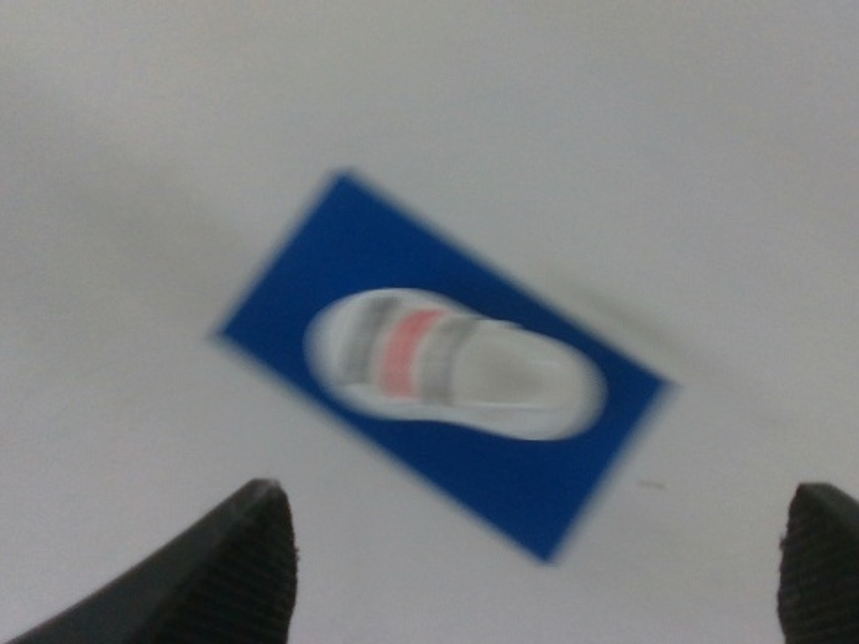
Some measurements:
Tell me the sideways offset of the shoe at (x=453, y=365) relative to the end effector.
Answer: 2.7 cm to the left
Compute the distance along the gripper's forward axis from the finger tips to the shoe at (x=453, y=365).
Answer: 22.8 cm
